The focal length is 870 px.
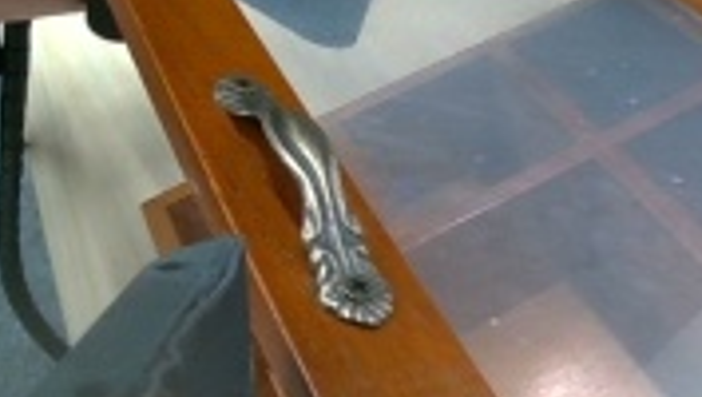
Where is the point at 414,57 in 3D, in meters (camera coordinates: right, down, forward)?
(0.016, -0.035, 0.217)

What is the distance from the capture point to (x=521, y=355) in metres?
0.138

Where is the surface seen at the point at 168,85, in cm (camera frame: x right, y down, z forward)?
(-3.4, -2.1, 17.1)

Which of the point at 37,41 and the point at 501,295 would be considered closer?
the point at 501,295

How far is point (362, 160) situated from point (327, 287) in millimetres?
66

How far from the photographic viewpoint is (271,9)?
0.216 m

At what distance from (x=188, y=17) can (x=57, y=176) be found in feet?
0.753

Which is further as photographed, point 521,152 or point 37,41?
point 37,41

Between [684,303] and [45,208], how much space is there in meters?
0.296

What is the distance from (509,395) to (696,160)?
0.107 metres

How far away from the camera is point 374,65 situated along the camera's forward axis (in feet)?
0.691

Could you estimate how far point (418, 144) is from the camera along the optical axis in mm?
189

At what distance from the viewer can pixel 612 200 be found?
186 mm

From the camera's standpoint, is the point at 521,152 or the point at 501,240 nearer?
the point at 501,240

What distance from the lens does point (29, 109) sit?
1.453ft

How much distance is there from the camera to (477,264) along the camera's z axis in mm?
161

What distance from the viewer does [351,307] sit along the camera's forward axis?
11.5cm

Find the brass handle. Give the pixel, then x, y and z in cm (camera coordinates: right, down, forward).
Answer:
(311, 196), at (-0.6, 0.0, 13.7)
